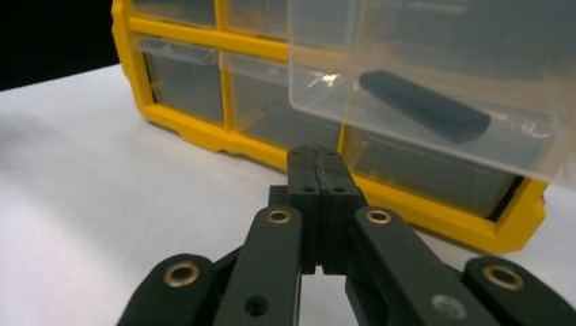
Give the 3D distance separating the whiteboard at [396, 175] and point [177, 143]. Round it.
not visible
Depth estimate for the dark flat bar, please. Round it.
19cm
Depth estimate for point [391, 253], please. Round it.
6cm
